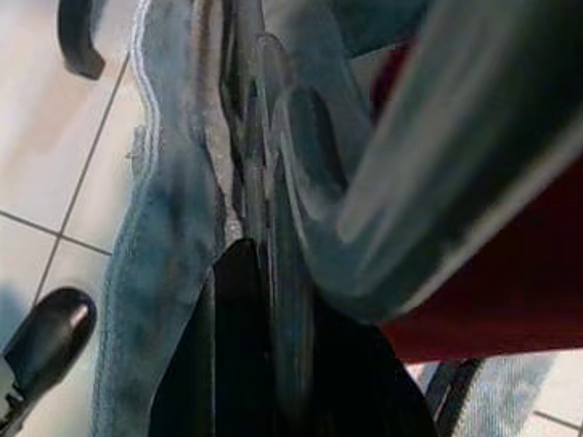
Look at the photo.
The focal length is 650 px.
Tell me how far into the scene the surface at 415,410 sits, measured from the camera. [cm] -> about 7.4 cm
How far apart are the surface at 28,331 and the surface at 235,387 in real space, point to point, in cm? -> about 62.6 cm
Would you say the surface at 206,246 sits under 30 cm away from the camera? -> yes
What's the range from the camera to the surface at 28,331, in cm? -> about 63.0 cm
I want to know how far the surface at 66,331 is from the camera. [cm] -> about 63.2 cm
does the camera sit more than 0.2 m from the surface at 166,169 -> no
